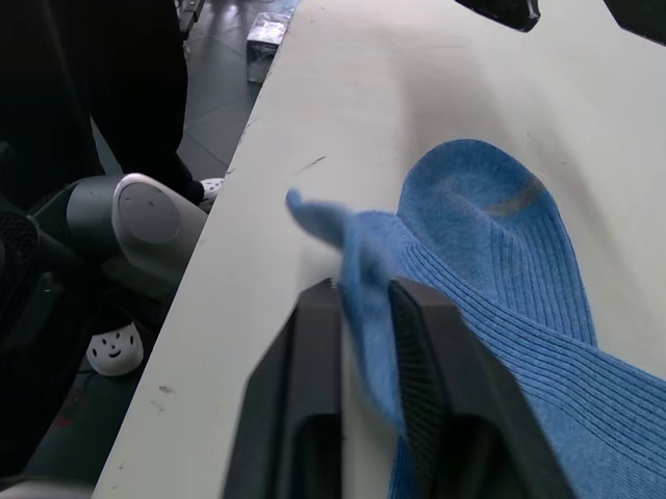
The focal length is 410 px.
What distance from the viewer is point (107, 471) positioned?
12.0cm

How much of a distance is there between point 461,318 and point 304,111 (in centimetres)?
18.9

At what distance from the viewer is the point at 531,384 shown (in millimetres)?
124

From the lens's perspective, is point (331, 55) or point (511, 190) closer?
point (511, 190)

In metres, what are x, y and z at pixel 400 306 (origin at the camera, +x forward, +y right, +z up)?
(0.087, 0.015, -0.012)

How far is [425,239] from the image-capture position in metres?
0.167

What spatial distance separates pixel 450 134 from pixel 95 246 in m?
0.274

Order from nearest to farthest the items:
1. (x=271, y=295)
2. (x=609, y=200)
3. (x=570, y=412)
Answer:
(x=570, y=412), (x=271, y=295), (x=609, y=200)

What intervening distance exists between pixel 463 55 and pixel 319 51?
0.108 meters

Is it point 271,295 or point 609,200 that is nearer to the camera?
point 271,295

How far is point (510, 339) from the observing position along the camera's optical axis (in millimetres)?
132

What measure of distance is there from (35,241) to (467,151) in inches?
10.67

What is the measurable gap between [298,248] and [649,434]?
0.438 ft

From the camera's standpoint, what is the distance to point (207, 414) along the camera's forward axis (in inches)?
5.25

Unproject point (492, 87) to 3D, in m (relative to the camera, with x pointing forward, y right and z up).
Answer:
(0.274, 0.110, 0.110)

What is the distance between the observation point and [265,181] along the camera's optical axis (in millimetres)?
197

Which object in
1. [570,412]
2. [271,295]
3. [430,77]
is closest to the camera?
[570,412]

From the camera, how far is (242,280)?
16.3 cm

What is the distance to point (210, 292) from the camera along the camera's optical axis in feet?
0.519

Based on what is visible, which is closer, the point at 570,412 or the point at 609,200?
the point at 570,412

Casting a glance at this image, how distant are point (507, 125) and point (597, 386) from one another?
17.2 cm

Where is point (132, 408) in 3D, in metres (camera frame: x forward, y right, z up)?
(0.131, -0.065, -0.052)

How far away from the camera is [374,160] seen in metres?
0.213
